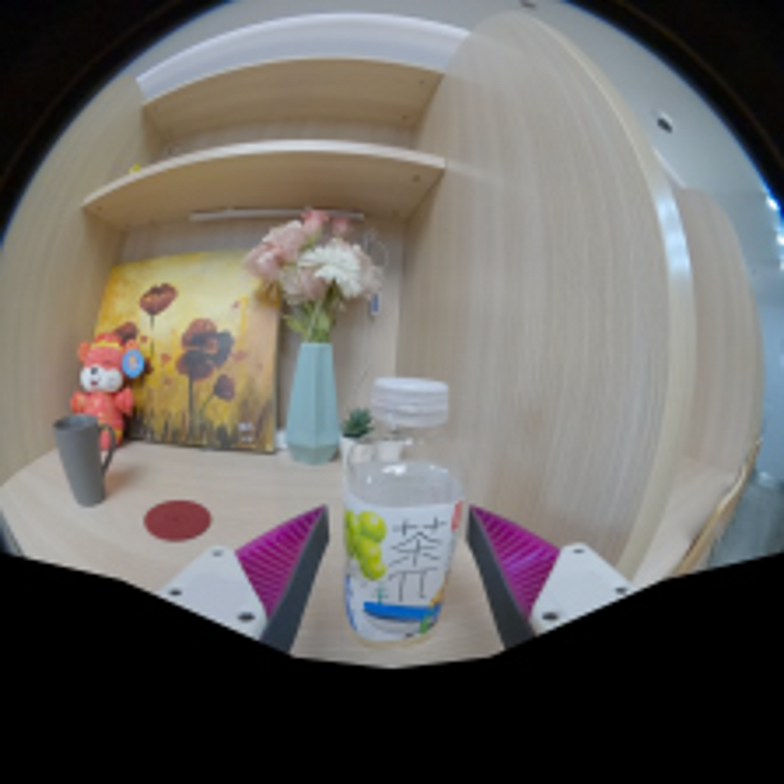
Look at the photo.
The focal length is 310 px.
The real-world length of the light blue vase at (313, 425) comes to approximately 7.7 inches.
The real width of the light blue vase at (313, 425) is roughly 2.7 inches.
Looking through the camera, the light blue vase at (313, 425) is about 18.5 inches away.
